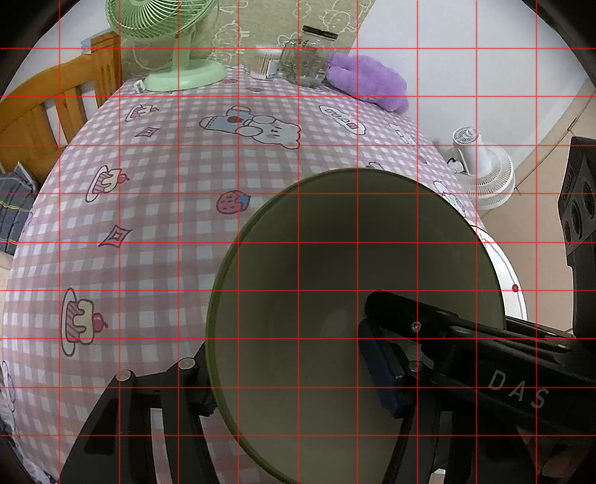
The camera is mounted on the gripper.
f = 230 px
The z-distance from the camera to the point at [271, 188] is 21.2 centimeters.
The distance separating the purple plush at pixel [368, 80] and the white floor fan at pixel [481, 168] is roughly 45.3 centimeters.
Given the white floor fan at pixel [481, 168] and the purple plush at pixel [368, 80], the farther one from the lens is the white floor fan.
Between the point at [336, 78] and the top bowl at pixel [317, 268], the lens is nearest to the top bowl at pixel [317, 268].
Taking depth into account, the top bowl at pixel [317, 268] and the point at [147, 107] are 35.6 centimeters apart.
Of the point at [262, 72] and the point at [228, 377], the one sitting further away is the point at [262, 72].
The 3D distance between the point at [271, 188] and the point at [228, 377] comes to 18.3 centimeters.
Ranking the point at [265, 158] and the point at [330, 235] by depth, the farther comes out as the point at [265, 158].
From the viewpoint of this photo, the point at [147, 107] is 22.9 centimeters away.
